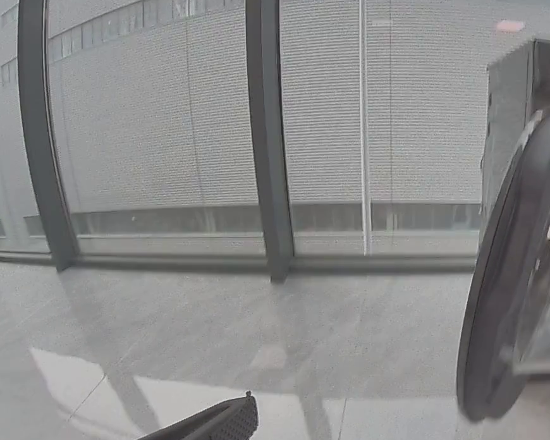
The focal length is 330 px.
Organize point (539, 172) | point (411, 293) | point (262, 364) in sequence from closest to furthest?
point (539, 172) → point (262, 364) → point (411, 293)

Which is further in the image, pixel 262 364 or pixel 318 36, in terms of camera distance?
pixel 318 36

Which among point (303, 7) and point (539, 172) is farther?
point (303, 7)

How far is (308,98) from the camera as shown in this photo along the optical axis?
1.33 metres

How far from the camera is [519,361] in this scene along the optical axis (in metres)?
0.27

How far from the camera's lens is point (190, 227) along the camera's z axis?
5.634 ft

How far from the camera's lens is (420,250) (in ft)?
4.47

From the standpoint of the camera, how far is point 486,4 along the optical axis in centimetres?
95.5

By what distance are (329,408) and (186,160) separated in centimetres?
124.1

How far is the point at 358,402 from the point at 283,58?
127.9 centimetres

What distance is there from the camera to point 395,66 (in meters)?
1.17

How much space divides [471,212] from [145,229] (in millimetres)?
1647

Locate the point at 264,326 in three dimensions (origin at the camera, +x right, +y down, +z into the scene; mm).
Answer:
(-50, 374, 1170)

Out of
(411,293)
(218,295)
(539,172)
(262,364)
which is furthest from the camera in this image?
(218,295)

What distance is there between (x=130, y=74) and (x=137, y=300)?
1.03m

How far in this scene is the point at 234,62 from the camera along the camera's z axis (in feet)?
4.47

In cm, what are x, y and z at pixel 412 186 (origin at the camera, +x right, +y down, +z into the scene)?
(56.5, -14.6, 129.0)

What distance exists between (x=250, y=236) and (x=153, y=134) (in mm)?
671

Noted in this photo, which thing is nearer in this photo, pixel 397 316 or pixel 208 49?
pixel 397 316

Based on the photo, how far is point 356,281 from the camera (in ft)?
4.45

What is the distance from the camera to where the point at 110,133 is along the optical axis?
5.586 ft

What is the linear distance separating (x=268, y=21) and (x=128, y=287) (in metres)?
1.35

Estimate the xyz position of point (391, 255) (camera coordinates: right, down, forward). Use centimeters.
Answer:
(51.5, 15.9, 140.9)
